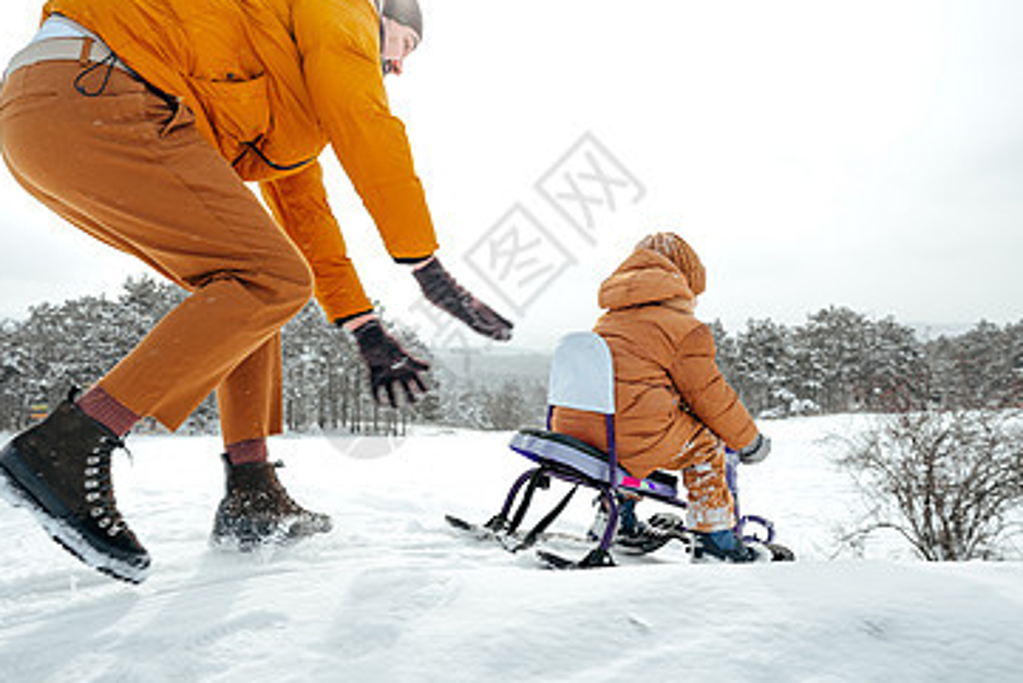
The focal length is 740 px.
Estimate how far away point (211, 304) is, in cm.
124.6
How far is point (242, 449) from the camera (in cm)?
169.2
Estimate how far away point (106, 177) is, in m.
1.24
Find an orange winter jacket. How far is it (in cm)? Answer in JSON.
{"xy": [276, 92], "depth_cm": 138.4}
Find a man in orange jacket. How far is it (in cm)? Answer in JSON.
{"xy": [188, 211], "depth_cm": 126.3}
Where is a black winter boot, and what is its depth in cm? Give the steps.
Position in the image: (72, 488)
Opposite edges: (29, 429), (134, 582)
Size in the image = sqrt((134 - 29)^2 + (582 - 429)^2) = 186 px
True size ≈ 28.9 cm
Distance from the camera = focal length * true size / size in the image = 740 * 28.9 / 186 = 115.0 cm
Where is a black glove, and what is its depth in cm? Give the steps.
Position in the image: (460, 301)
Opposite edges: (415, 270), (508, 338)
Size in the image = sqrt((508 - 415)^2 + (338 - 270)^2) = 115 px
True size ≈ 21.3 cm
Distance from the camera = focal length * true size / size in the image = 740 * 21.3 / 115 = 137.1 cm
